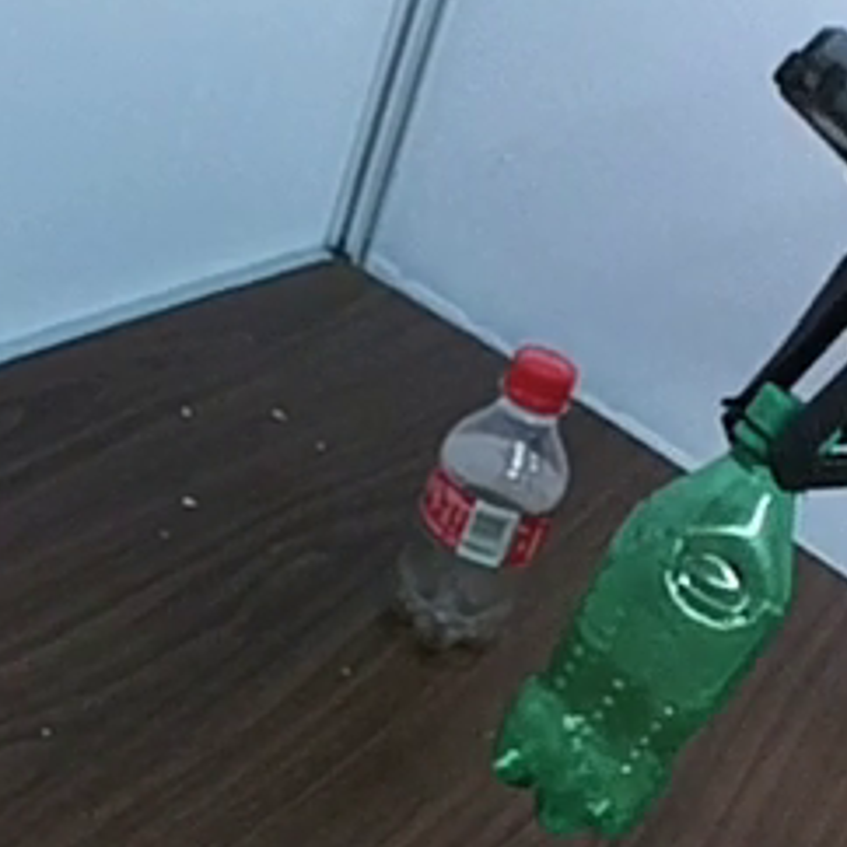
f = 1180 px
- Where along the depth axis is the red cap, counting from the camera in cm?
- The red cap sits 50.3 cm from the camera.
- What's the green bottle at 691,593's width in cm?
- The green bottle at 691,593 has a width of 5.6 cm.
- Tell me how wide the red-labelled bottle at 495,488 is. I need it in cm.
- The width of the red-labelled bottle at 495,488 is 5.8 cm.
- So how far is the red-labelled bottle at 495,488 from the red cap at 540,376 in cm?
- Going straight from the red-labelled bottle at 495,488 to the red cap at 540,376 covers 5.6 cm.
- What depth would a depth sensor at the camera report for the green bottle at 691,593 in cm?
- Along the camera's viewing axis, the green bottle at 691,593 is 35.3 cm out.
